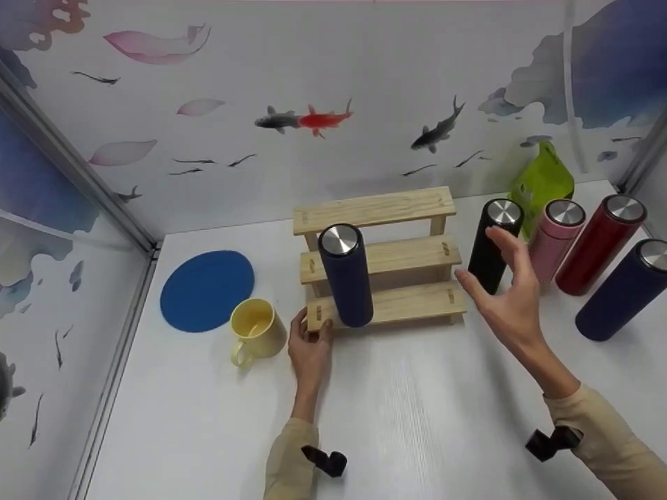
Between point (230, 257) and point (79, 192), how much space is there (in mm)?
319

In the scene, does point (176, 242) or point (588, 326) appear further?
point (176, 242)

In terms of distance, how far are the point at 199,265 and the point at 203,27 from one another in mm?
488

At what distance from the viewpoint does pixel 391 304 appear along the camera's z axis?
2.271 feet

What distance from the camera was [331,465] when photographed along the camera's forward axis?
536 mm

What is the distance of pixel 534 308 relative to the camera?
41.0 centimetres

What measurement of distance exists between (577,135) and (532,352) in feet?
1.950

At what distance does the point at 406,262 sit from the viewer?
0.663 meters

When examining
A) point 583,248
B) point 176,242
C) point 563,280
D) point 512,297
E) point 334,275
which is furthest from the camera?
point 176,242

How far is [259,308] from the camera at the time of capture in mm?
685

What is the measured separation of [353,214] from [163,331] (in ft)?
1.530

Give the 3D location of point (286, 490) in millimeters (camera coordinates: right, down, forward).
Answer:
(-63, 327, 509)

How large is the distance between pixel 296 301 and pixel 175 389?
0.272 meters

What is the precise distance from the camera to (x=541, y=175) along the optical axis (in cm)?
74.2

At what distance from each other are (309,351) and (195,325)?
0.994 feet

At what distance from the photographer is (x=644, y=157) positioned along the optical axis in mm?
781

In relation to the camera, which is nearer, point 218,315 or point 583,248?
point 583,248

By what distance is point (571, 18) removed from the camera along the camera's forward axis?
0.581 metres

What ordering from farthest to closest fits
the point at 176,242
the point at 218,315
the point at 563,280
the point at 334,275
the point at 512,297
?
the point at 176,242
the point at 218,315
the point at 563,280
the point at 334,275
the point at 512,297

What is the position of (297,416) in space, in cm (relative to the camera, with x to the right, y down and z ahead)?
(-5.4, 25.4, 56.7)

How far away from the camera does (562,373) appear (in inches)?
15.63

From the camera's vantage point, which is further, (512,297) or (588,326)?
(588,326)

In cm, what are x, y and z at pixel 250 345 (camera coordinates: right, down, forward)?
(-15.5, 18.0, 70.5)
